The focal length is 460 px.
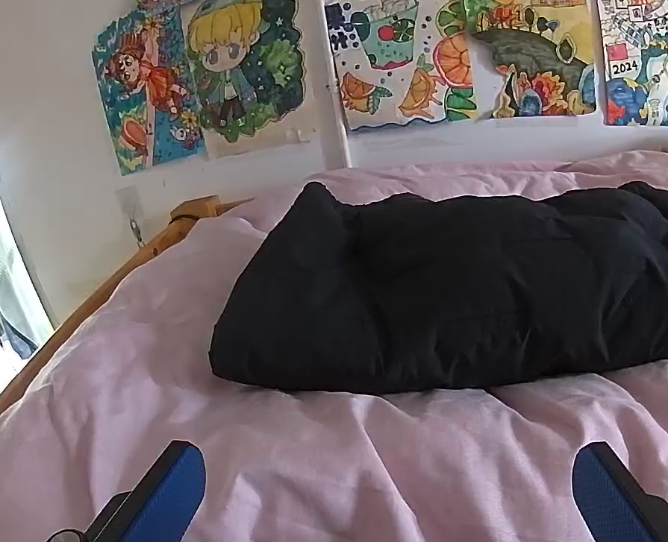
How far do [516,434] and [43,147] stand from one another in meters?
1.00

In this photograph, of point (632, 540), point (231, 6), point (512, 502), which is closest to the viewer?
point (632, 540)

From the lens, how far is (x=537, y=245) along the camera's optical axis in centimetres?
29.2

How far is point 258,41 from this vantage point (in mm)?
725

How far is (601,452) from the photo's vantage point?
0.09 meters

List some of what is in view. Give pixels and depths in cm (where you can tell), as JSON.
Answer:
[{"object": "pink duvet", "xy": [398, 528], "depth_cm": 18.1}, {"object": "black padded garment", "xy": [501, 290], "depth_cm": 27.9}, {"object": "rail", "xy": [8, 395]}]

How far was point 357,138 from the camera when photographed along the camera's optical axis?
0.81 meters

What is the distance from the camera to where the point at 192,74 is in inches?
29.70

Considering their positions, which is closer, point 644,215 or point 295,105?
point 644,215

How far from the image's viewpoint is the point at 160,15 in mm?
694

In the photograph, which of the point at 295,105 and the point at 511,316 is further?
the point at 295,105

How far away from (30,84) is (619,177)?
1.15 metres

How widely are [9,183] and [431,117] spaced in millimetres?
926

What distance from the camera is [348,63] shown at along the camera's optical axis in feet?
2.44

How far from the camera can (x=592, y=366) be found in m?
0.26

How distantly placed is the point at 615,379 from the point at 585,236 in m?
0.10

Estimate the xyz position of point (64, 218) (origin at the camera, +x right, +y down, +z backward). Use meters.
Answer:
(-0.605, -0.128, -0.901)

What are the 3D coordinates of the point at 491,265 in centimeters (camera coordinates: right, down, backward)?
(10.3, -0.4, -29.2)
